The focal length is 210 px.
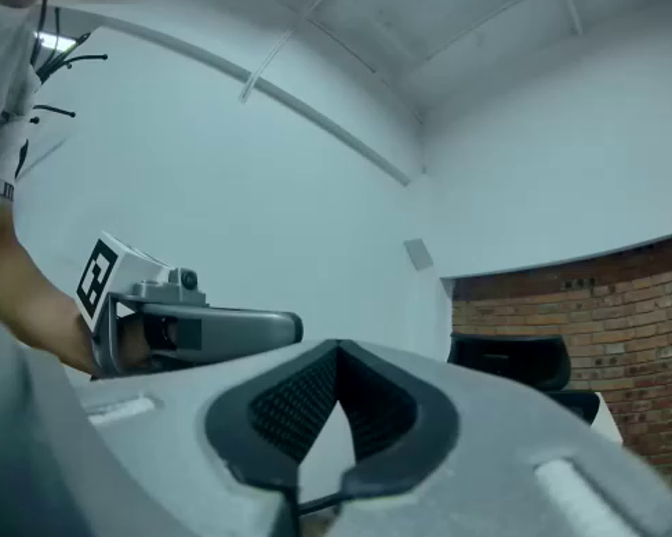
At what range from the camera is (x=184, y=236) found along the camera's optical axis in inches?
27.45

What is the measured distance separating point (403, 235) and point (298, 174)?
873 millimetres

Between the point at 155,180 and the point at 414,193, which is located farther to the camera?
the point at 414,193

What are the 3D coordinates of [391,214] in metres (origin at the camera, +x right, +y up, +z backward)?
(0.394, 0.377, -1.413)

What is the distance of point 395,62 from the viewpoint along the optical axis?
1.435 meters

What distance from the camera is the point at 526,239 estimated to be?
0.973m

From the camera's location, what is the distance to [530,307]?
0.980m

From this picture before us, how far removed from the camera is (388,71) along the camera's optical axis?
1.514 meters

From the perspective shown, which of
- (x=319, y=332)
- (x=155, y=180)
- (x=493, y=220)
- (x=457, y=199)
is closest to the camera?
(x=155, y=180)

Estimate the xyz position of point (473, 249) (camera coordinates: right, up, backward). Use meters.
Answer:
(0.920, 0.105, -1.236)

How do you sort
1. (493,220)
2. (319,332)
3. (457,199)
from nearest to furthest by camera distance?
1. (319,332)
2. (493,220)
3. (457,199)

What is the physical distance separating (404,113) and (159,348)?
7.675ft

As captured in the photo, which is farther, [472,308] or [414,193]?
[414,193]

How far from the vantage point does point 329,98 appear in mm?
1113

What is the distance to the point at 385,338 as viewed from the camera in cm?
125.3

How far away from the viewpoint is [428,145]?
169.5 centimetres

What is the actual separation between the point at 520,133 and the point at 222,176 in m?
1.938

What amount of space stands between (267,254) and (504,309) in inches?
55.84

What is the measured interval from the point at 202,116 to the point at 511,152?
1930 millimetres

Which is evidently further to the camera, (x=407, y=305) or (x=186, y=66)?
(x=407, y=305)

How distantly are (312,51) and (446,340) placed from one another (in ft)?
7.721

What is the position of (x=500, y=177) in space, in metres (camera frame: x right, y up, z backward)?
(1.152, 0.598, -1.130)

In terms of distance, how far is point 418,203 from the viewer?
1.520 metres
